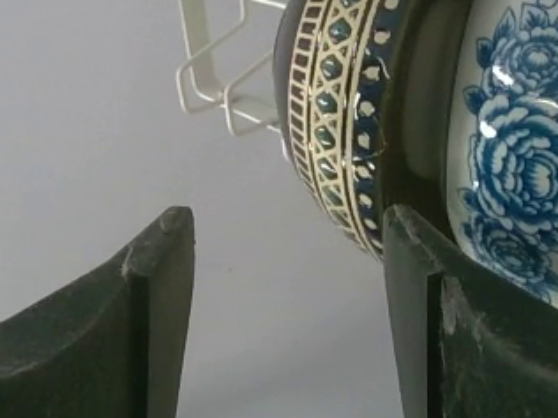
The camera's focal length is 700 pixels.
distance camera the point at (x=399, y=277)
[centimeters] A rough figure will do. about 13 centimeters
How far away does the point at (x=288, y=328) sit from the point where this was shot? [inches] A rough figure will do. about 27 inches
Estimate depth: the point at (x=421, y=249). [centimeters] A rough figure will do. about 11 centimeters
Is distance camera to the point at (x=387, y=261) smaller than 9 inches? yes
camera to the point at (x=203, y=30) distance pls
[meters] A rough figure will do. about 0.36 meters
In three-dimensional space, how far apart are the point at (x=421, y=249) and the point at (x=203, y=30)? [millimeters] about 270 millimeters
